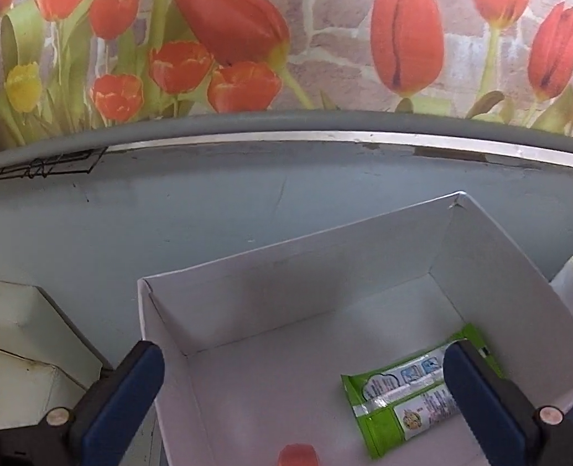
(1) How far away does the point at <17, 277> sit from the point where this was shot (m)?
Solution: 0.504 meters.
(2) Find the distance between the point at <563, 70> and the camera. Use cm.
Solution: 20.5 centimeters.
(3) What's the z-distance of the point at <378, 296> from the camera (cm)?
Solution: 33.1 centimeters.
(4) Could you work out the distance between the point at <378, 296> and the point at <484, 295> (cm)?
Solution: 10.8 centimeters.
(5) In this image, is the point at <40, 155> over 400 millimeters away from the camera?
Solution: No.
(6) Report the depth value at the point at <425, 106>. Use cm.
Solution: 24.9 centimeters.
